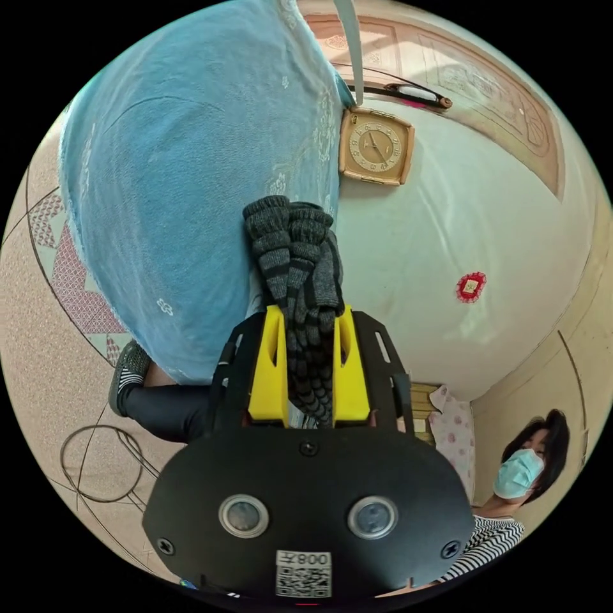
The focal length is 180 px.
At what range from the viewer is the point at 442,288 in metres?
1.487

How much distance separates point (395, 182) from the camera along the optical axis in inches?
39.37

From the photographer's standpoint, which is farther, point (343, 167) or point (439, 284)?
point (439, 284)

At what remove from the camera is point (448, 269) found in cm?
133.9

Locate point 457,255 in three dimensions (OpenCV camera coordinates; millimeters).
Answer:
(1312, -503, 1215)

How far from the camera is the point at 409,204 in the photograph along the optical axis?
1.125 metres

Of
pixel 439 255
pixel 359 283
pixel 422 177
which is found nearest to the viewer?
pixel 422 177

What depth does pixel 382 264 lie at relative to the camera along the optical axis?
1.584 metres

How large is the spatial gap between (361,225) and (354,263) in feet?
1.297

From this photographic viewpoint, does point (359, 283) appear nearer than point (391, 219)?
No

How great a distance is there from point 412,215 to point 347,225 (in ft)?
1.868

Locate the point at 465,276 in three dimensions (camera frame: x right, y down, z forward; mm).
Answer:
(1488, -347, 1293)

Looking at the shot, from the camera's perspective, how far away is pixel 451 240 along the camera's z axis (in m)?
1.158

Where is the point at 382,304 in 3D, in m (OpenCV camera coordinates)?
(0.828, -0.097, 1.928)

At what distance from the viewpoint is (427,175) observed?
0.912 m

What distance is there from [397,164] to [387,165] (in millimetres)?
75

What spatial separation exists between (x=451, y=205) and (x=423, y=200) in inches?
9.24

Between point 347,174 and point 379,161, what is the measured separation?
0.838ft

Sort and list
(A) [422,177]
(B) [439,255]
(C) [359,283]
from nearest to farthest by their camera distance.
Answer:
1. (A) [422,177]
2. (B) [439,255]
3. (C) [359,283]

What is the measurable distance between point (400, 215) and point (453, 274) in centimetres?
76.4

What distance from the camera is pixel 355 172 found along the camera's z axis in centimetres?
105.1

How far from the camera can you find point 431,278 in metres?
1.467

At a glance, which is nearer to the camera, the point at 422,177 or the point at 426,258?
the point at 422,177
